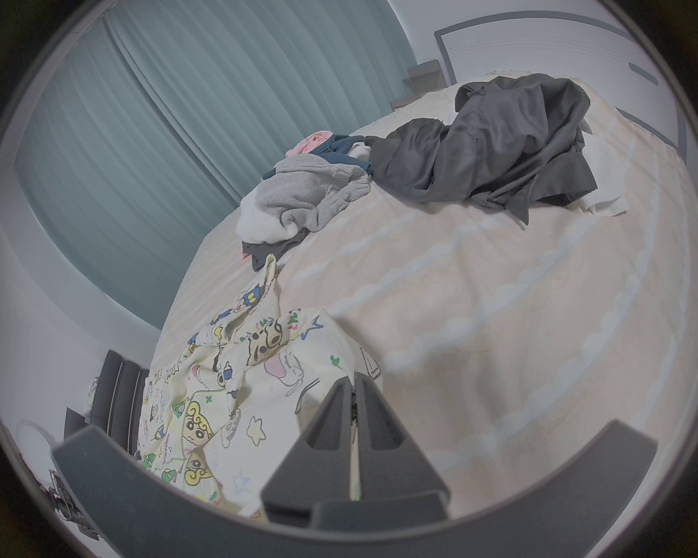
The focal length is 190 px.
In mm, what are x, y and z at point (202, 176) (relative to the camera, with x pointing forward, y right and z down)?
(946, -963, -678)

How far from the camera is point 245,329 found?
0.201 meters

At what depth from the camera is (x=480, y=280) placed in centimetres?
14.0

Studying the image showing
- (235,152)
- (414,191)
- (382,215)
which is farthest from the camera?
(235,152)

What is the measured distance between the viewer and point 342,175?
11.84 inches

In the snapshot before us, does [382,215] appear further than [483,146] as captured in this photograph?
Yes

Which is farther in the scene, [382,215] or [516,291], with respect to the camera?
[382,215]

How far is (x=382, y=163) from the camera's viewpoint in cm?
34.3

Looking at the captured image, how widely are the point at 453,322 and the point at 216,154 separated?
1.459 m

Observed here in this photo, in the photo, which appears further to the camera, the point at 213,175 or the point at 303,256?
the point at 213,175

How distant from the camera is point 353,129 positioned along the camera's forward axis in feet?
3.697

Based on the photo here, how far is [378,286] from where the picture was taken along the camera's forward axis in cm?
18.7

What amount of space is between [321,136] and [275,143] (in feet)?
3.067

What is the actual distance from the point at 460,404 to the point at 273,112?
4.870 feet

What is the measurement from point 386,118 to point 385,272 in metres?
1.062

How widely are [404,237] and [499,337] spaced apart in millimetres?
143

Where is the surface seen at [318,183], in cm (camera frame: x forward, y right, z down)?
(30.7, -5.3, -16.9)

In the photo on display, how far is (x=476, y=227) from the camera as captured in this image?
168mm

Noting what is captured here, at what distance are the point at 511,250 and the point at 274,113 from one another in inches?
55.64

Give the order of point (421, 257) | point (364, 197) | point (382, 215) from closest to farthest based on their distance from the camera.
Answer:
point (421, 257), point (382, 215), point (364, 197)

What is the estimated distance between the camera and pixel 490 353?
0.349ft

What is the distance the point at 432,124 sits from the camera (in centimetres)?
29.3

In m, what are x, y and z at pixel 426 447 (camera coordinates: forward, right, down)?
(0.090, 0.050, 0.106)
